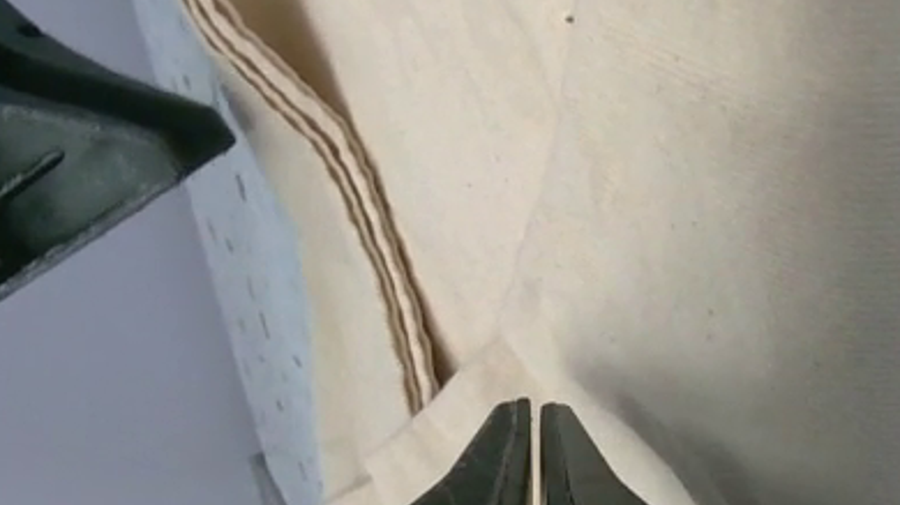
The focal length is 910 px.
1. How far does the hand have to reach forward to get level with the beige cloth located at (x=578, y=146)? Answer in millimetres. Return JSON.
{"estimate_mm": 19}
